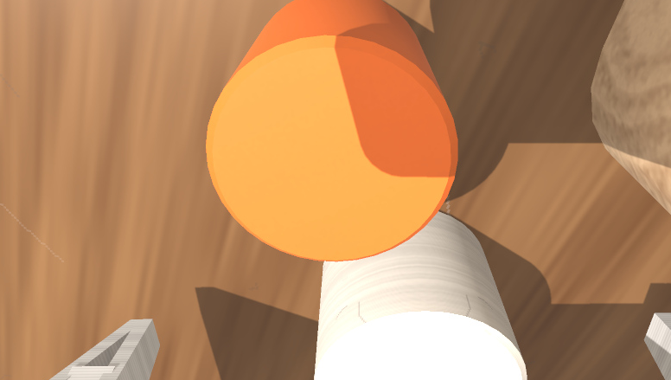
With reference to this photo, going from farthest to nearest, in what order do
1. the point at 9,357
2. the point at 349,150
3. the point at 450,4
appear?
the point at 9,357
the point at 450,4
the point at 349,150

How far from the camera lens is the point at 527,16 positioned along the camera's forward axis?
91mm

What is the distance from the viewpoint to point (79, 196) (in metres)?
0.113

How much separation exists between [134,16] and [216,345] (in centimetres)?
8.6

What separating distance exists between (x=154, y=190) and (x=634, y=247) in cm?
11.0

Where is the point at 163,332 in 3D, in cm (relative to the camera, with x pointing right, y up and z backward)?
(-4.6, -3.8, -13.5)

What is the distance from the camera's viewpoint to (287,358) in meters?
0.138

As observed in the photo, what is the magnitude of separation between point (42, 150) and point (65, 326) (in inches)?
2.10

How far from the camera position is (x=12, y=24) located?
9.4cm

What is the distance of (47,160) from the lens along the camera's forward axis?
4.29 inches

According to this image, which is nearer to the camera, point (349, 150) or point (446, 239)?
point (349, 150)

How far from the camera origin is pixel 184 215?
0.378ft

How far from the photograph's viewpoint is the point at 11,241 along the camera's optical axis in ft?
0.395

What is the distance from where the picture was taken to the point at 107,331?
0.443ft

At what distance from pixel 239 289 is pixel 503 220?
6.6 cm

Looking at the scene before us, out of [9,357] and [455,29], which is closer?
[455,29]

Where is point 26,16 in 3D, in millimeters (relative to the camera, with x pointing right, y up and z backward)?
(-57, 32, -94)
